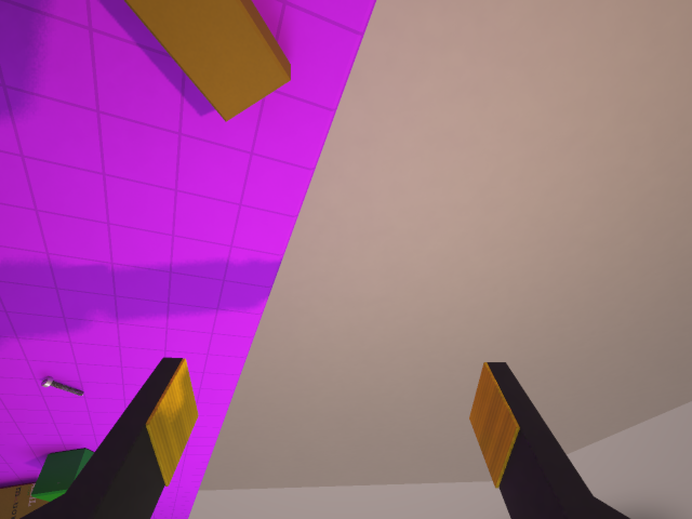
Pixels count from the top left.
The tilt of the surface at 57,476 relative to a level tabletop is 90 deg.
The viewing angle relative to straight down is 46 deg.
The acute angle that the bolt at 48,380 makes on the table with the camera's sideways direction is 63 deg.
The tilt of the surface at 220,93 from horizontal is 0 deg.
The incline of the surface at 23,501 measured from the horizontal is 69 deg.
